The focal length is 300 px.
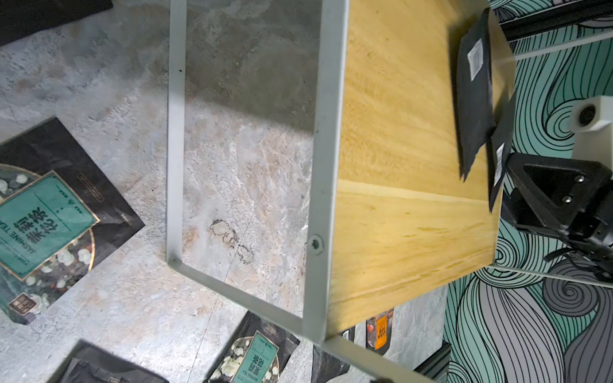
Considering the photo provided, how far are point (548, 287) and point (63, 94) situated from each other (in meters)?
0.88

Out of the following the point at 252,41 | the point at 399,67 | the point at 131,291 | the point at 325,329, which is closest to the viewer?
the point at 325,329

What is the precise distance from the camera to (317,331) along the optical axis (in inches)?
4.38

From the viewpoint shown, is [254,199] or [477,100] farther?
[254,199]

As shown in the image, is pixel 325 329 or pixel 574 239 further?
pixel 574 239

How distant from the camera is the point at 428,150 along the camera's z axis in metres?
0.17

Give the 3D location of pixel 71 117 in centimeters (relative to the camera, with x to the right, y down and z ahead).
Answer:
(-14.3, -4.2, 18.4)

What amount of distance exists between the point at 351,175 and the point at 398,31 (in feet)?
0.23

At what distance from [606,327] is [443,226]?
0.69m

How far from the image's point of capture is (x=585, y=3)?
655 millimetres

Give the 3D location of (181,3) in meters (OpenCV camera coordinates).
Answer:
(-0.092, -0.128, 0.233)

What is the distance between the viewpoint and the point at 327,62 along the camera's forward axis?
4.60 inches

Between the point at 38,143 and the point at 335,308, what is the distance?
0.19m

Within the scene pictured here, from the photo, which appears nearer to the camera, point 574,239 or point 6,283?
point 6,283

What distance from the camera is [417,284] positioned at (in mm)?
174

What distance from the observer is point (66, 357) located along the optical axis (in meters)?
0.18

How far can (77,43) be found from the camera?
0.615 feet

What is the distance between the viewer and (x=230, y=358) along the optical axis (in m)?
0.26

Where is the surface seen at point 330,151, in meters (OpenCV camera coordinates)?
(0.009, -0.013, 0.114)

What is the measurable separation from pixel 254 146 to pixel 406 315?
44.5 cm

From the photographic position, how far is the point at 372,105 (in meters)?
0.13

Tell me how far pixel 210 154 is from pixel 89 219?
98mm

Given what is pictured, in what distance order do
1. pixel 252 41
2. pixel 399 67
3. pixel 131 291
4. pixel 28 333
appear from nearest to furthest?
pixel 399 67, pixel 28 333, pixel 131 291, pixel 252 41
